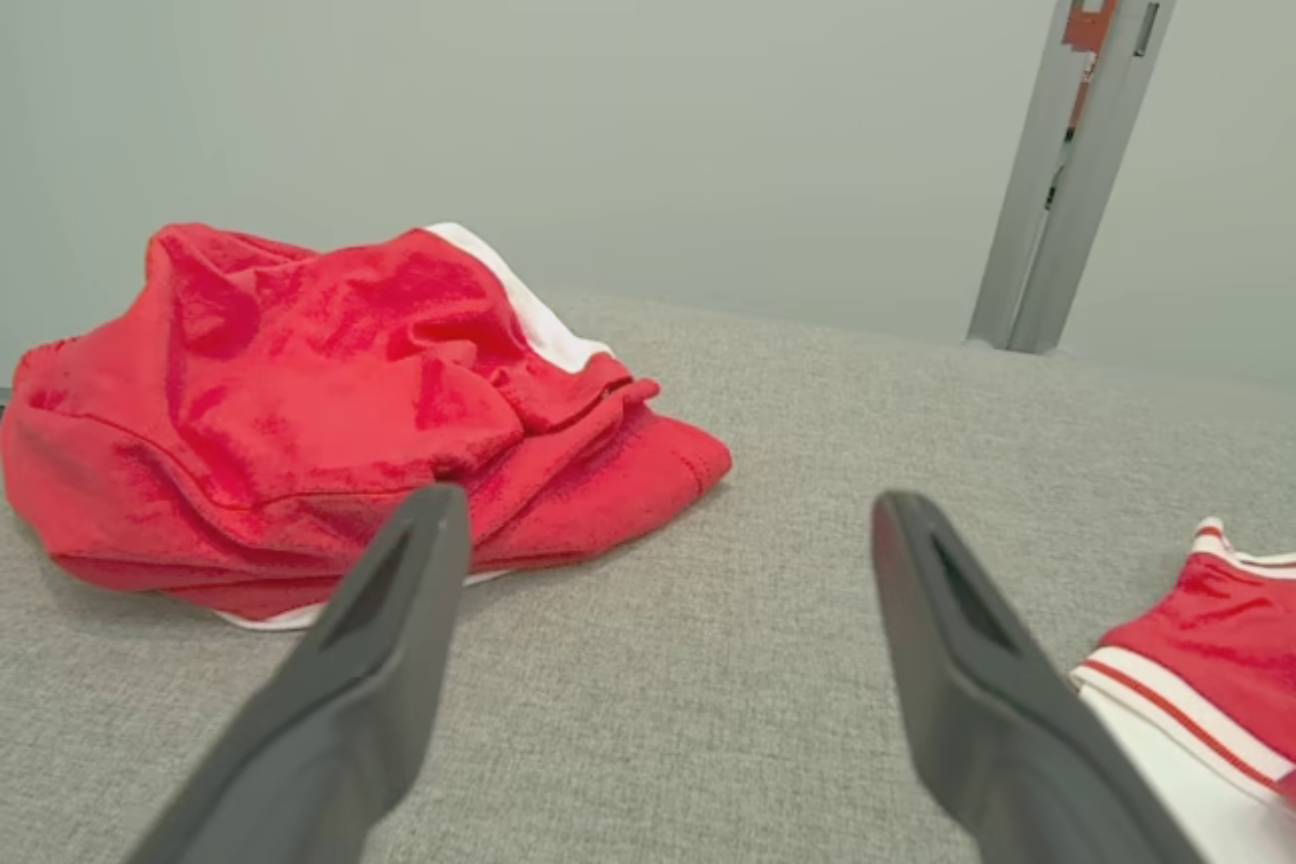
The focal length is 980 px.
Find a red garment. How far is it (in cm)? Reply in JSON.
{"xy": [304, 382], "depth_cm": 29.4}
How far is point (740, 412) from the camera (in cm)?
37.8
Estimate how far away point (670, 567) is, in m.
0.295
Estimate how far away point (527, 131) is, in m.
0.741
